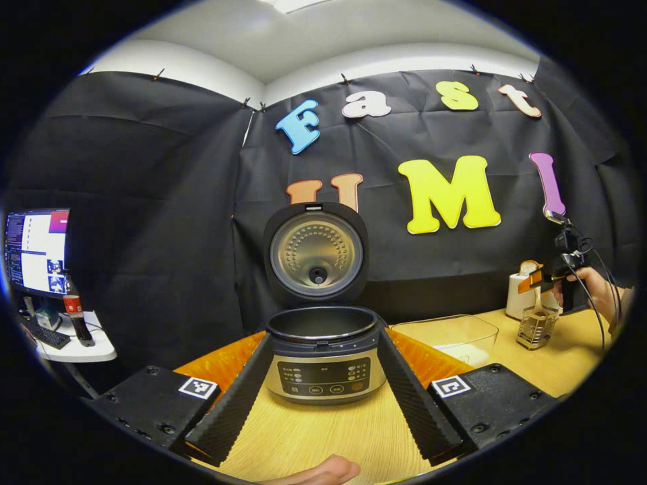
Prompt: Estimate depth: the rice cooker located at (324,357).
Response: 21.2cm

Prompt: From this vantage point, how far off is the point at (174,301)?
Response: 64.0cm

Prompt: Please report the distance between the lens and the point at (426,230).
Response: 62.2cm

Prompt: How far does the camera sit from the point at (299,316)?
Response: 35.8cm

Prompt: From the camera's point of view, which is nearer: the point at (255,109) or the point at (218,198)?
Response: the point at (218,198)

